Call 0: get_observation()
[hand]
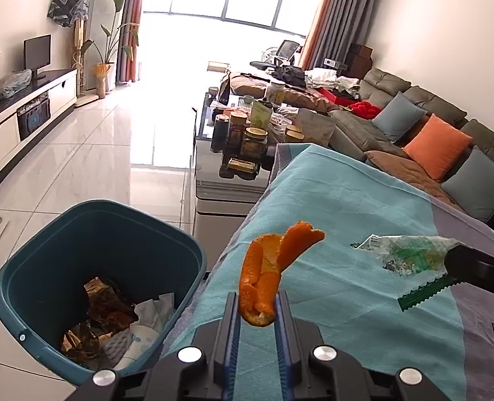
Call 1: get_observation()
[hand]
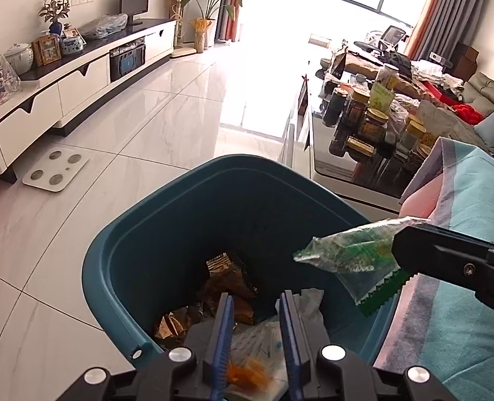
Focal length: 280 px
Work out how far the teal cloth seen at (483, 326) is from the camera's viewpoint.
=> Estimated at 107 mm.
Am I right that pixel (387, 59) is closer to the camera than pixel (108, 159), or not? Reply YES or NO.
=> NO
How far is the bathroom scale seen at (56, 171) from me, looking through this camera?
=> Close to 1095 mm.
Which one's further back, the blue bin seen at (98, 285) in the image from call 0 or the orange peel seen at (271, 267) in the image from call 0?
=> The blue bin is more distant.
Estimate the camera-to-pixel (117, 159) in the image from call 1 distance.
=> The depth is 1231 mm.
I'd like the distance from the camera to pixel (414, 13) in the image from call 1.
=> The depth is 3280 mm.
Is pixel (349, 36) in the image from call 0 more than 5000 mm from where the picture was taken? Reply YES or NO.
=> NO
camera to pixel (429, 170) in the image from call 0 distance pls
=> That's 1597 mm.
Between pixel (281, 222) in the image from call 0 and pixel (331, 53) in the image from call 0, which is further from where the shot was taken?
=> Pixel (331, 53) in the image from call 0 is the more distant one.
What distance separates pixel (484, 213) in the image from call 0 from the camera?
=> I'd say 1173 mm.
